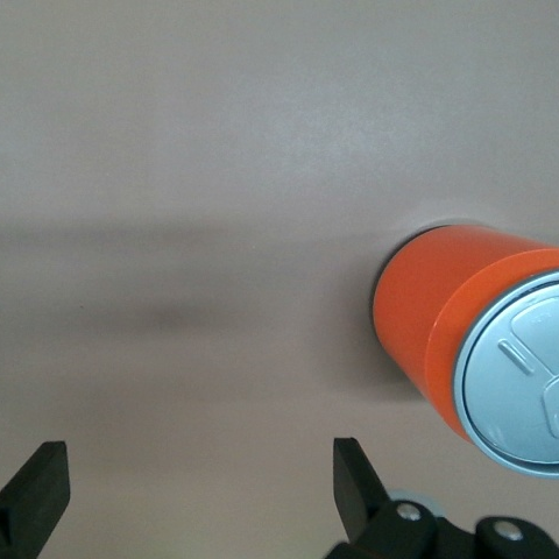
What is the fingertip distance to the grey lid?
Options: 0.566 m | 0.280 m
0.280 m
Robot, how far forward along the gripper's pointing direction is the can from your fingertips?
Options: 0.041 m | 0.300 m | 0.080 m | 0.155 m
0.155 m
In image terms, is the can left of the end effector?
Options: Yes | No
No
